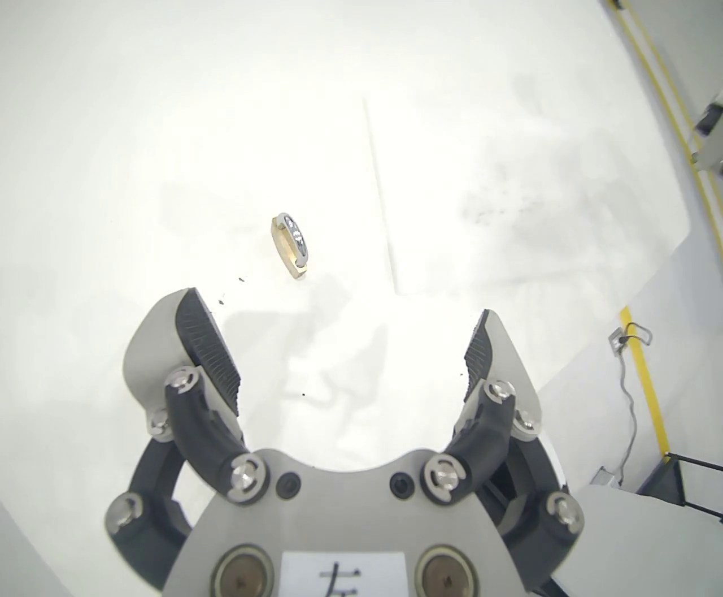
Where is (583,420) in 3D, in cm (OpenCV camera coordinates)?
(116.5, 60.8, 128.8)

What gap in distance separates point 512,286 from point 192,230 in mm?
320

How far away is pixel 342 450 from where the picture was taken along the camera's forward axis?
0.776 feet

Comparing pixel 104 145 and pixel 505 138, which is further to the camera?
pixel 505 138

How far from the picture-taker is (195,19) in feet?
0.691

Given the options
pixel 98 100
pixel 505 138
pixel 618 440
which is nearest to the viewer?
pixel 98 100

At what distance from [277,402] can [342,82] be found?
0.963ft

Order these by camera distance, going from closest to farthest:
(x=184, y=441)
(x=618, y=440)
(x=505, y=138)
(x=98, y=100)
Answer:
1. (x=184, y=441)
2. (x=98, y=100)
3. (x=505, y=138)
4. (x=618, y=440)

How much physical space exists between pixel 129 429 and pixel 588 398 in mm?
1817

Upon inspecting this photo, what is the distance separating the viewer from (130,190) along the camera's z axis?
0.635 feet

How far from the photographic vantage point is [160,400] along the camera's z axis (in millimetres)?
77

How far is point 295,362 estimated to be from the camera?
8.91 inches

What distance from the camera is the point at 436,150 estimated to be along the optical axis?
273mm

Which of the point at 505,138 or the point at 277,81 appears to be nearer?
the point at 277,81

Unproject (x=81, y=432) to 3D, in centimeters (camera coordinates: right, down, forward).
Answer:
(-19.3, 9.6, 17.9)

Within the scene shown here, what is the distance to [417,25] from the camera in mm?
274

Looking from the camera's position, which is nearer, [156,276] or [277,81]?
[156,276]

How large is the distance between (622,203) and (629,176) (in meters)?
0.059

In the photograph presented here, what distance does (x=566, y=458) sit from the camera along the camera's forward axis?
123.7 cm

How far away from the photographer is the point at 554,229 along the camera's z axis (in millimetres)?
324

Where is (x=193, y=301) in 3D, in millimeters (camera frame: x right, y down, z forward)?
(-59, 1, 99)

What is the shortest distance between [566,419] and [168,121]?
1.741 metres

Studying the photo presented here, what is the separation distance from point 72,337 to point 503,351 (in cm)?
26.7
